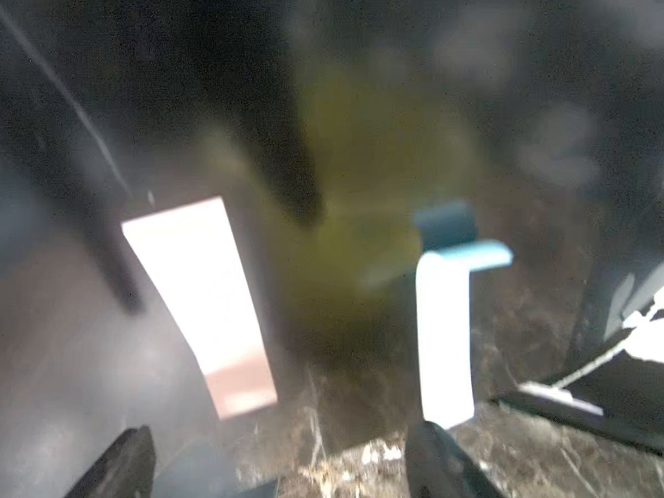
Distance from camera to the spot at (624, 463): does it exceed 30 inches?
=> No
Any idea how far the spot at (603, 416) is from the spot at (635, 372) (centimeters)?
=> The distance is about 9.3 centimeters.
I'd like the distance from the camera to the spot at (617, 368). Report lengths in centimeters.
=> The camera is 46.2 centimeters from the spot at (617, 368).
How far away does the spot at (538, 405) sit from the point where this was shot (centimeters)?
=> About 51.5 centimeters from the camera.
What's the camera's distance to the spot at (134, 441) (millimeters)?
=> It's 81 millimeters away.
